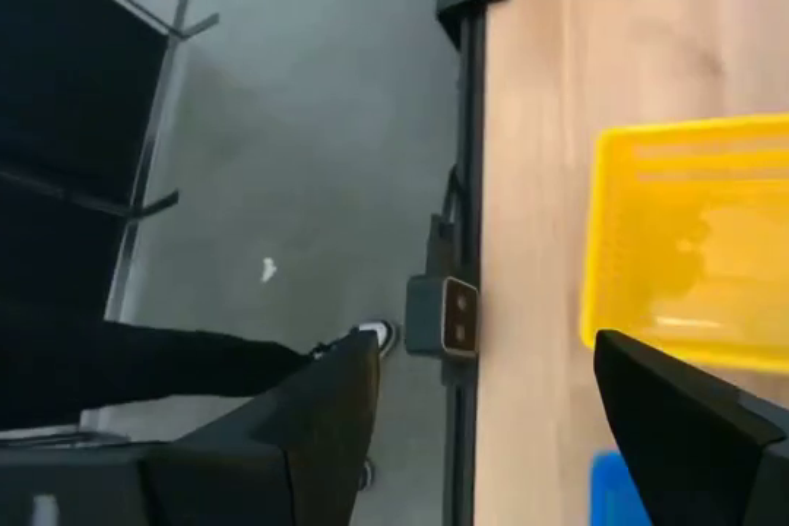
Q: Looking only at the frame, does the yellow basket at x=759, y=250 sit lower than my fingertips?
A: No.
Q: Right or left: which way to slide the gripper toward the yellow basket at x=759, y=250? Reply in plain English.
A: Horizontally, the yellow basket at x=759, y=250 is offset from the gripper to the right.
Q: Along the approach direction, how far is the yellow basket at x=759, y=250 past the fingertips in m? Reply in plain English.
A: Looking down the gripper's axis, the fingertips are behind the yellow basket at x=759, y=250 by 0.139m.
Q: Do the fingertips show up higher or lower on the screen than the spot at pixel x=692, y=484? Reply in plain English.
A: The fingertips are higher in the picture.
